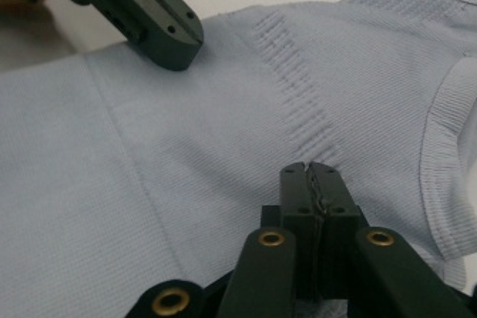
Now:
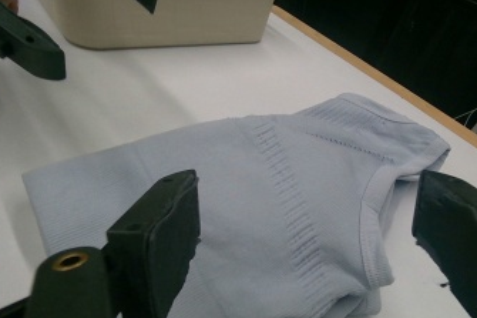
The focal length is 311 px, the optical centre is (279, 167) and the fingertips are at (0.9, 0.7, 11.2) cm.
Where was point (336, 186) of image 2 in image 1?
[386, 93]
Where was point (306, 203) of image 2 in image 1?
[332, 126]
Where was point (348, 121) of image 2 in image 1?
[407, 10]
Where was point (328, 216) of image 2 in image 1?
[366, 147]
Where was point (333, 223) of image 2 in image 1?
[376, 158]
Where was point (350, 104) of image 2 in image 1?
out of view
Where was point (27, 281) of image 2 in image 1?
out of view
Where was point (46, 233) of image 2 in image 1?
out of view
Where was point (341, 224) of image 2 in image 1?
[388, 159]
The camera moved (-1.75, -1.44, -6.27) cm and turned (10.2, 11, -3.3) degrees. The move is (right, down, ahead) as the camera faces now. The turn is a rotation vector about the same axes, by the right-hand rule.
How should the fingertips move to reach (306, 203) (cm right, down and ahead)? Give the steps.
Match in image 1: (332, 126)
Lens distortion: small
Corrected for the turn = (332, 126) rotated by (-10.2, -11, 3.3) degrees = (272, 183)
Shift in x = 272 - 306 = -34 px
Pixels from centre = 272 - 279 = -7 px
Depth = (focal length * move right - pixels from centre * move ahead) / shift = (311 * (-1.75) - (-7) * (-6.27)) / (-34) = (-544.25 - 43.89) / (-34) = -588.14 / (-34) = 17.3 cm
Right of the camera = (x - centre x) * depth / focal length = (306 - 279) * 17.3 / 311 = 1.5 cm
Down from the camera = (y - centre y) * depth / focal length = (203 - 167) * 17.3 / 311 = 2.0 cm
From the fingertips = (right, down, depth) - fingertips = (1.5, 2.0, 17.3) - (0.9, 0.7, 11.2) = (0.6, 1.3, 6.1) cm
Between the fingers? no
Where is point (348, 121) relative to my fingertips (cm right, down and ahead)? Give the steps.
Match in image 1: (407, 10)
Lens distortion: small
Corrected for the turn = (407, 10) rotated by (-10.2, -11, 3.3) degrees = (342, 86)
Shift in y = 86 - 121 = -35 px
Pixels from centre = 86 - 167 = -81 px
Depth = (focal length * move down - pixels from centre * move ahead) / shift = (311 * (-1.44) - (-81) * (-6.27)) / (-35) = (-447.84 - 507.87) / (-35) = -955.71 / (-35) = 27.3 cm
Right of the camera = (x - centre x) * depth / focal length = (348 - 279) * 27.3 / 311 = 6.1 cm
Down from the camera = (y - centre y) * depth / focal length = (121 - 167) * 27.3 / 311 = -4.0 cm
From the fingertips = (right, down, depth) - fingertips = (6.1, -4.0, 27.3) - (0.9, 0.7, 11.2) = (5.2, -4.7, 16.1) cm
Between the fingers? no
